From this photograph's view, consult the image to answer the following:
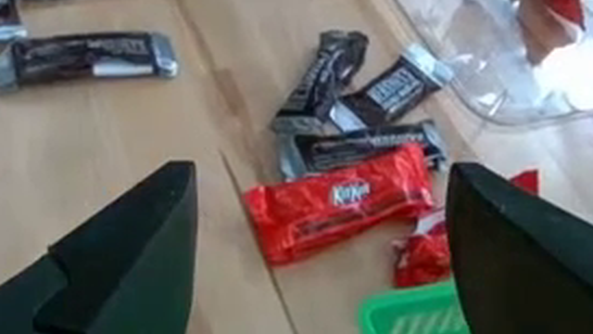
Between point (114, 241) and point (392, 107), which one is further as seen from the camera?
point (392, 107)

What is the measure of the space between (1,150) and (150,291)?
0.269 metres

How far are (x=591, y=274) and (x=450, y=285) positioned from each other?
7.47 inches

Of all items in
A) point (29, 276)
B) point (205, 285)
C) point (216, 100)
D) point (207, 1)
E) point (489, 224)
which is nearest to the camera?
point (29, 276)

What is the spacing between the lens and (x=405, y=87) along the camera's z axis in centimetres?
38.7

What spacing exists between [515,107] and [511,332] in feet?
1.111

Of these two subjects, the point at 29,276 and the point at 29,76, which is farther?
the point at 29,76

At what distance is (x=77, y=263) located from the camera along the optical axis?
0.074 m

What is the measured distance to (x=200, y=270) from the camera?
0.308 metres

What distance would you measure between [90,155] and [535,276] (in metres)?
0.277

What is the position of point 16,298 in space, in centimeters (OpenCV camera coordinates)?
(-2.6, 1.2, 6.7)

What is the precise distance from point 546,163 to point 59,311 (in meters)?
0.358

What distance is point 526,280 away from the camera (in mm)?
84

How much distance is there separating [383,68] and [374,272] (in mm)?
132

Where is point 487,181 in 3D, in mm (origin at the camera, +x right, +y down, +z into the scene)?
(26, 2, 99)

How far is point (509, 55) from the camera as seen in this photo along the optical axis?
0.435 meters

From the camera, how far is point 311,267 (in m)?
0.320

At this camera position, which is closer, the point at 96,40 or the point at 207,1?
the point at 96,40

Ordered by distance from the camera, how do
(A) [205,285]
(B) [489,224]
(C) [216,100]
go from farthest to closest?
(C) [216,100], (A) [205,285], (B) [489,224]

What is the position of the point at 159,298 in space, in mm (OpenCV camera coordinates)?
(-16, 15, 84)

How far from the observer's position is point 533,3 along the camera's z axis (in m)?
0.472

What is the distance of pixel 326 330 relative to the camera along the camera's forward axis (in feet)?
0.997

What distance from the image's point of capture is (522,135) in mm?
397
